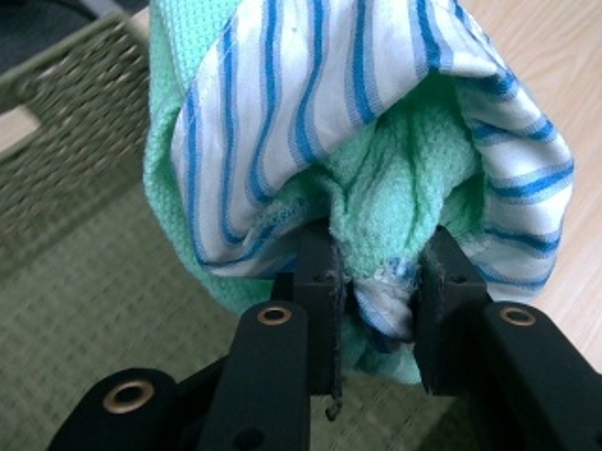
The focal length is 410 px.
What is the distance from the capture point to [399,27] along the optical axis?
7.0cm

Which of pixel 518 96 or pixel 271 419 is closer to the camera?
pixel 271 419

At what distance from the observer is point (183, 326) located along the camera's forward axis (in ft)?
1.032

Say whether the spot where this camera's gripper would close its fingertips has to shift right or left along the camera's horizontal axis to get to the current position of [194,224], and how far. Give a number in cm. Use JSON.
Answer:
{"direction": "left", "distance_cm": 4.4}

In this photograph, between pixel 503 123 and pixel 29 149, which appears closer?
pixel 503 123

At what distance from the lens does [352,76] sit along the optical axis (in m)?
0.075

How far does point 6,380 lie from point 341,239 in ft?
1.070

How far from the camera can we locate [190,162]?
97mm

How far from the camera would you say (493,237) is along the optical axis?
3.92 inches

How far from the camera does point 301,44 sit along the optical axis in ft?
0.280

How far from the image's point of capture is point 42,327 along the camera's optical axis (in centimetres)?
32.0

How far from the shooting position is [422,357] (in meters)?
0.085

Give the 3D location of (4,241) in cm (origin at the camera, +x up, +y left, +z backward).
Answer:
(-1.3, 23.6, -34.6)

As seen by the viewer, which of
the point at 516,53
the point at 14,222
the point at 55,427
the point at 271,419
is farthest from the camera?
the point at 516,53

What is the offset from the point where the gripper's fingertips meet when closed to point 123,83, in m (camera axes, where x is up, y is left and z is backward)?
(0.114, 0.151, -0.204)

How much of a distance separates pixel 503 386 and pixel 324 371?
0.110 feet

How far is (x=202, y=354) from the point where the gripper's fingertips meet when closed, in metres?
0.231

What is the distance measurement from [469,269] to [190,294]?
274 mm

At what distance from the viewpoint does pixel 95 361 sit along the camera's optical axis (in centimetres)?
30.9

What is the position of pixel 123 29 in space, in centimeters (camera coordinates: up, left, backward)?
(13.2, 11.9, -28.4)

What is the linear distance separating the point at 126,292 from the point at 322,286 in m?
0.287

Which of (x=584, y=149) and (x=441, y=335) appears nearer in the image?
(x=441, y=335)

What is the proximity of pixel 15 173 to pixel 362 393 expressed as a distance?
0.298m

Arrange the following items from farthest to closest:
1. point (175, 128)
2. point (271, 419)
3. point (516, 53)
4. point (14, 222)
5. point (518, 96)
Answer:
point (516, 53) → point (14, 222) → point (175, 128) → point (518, 96) → point (271, 419)

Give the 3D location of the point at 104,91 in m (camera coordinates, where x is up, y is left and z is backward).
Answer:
(0.099, 0.143, -0.311)

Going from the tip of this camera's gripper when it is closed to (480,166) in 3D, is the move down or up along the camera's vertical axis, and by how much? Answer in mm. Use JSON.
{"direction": "up", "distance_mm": 21}

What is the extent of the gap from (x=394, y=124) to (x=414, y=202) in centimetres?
1.9
